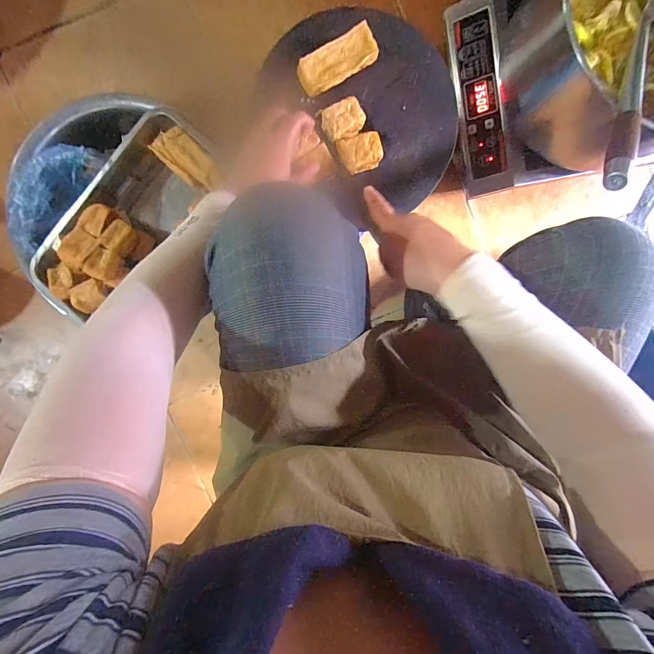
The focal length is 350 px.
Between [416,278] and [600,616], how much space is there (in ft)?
0.858

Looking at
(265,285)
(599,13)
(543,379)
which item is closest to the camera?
(265,285)

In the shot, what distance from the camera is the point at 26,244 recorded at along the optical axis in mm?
640

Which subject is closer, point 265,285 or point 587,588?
point 587,588

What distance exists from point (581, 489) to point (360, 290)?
244mm

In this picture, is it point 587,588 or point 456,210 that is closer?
point 587,588

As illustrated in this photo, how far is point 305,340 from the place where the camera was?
302mm

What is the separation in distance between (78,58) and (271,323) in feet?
2.990

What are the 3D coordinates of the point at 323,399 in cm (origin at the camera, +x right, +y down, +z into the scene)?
(-0.4, 6.8, 33.4)

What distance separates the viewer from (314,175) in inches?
18.17

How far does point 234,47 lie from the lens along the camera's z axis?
2.572 ft

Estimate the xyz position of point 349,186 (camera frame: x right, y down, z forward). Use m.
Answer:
(0.031, -0.195, 0.492)

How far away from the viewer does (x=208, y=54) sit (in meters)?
0.791

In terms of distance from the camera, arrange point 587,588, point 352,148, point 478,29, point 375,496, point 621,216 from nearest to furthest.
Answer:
point 587,588, point 375,496, point 352,148, point 478,29, point 621,216

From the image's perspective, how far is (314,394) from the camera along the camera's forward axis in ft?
1.069

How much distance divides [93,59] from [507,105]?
87.6 centimetres

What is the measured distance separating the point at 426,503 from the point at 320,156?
0.416 metres

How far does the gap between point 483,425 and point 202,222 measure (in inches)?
14.61

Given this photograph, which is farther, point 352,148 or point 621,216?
point 621,216

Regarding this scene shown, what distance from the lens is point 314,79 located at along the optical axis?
0.460 meters

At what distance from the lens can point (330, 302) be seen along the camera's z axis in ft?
1.003

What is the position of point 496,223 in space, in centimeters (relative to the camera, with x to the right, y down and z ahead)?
(37.6, -23.0, 78.6)

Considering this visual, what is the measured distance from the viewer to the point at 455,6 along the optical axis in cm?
67.3
